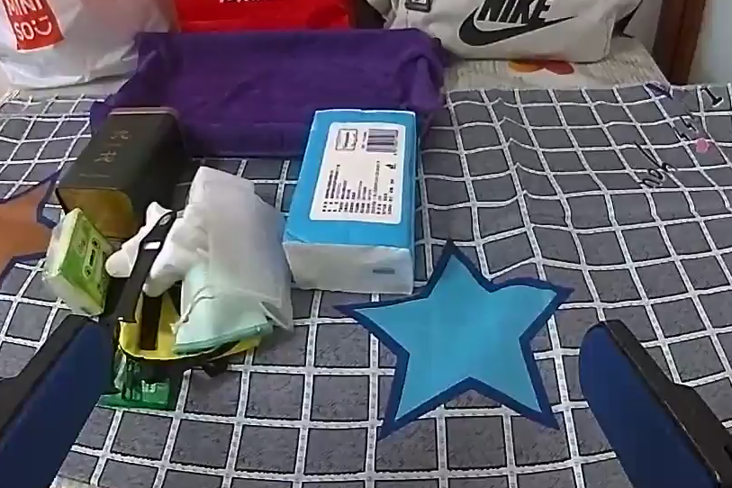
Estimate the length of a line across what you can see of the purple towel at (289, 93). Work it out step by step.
Physical span ~ 35.7 cm
Edges: (112, 96), (441, 91)
Span in the image = sqrt((441 - 112)**2 + (96 - 91)**2) = 329 px
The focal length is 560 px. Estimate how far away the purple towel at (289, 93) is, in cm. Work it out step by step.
Distance = focal length * physical span / span in the image = 560 * 35.7 / 329 = 60.8 cm
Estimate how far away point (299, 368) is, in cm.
35.5
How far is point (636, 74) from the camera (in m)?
0.634
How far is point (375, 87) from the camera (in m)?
0.609
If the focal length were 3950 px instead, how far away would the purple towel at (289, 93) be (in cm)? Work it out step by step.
Distance = focal length * physical span / span in the image = 3950 * 35.7 / 329 = 428.6 cm
